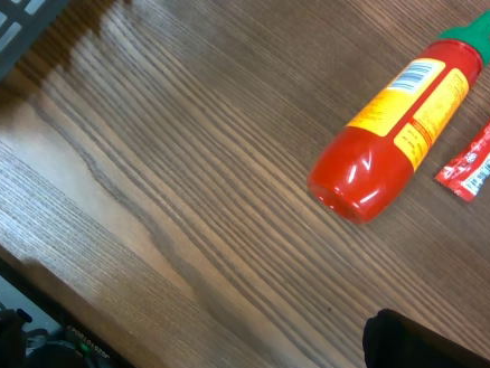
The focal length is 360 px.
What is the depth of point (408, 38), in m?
0.294
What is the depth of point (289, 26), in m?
0.297
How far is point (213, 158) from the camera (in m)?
0.310
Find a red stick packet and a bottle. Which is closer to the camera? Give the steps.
Red stick packet: pixel (463, 175), depth ≈ 28.9 cm
Bottle: pixel (371, 158), depth ≈ 24.9 cm
Comparison: 24.9 < 28.9
Closer to the camera: bottle
